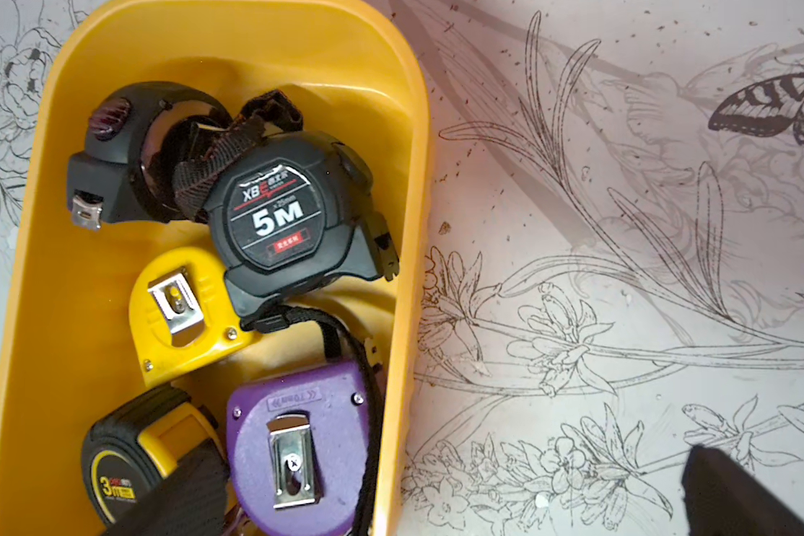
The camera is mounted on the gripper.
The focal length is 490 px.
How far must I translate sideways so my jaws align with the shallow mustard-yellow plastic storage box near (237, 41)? left by 100 mm
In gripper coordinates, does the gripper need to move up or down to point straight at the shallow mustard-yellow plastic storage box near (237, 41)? up
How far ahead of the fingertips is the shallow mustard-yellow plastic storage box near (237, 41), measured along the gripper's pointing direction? ~165 mm
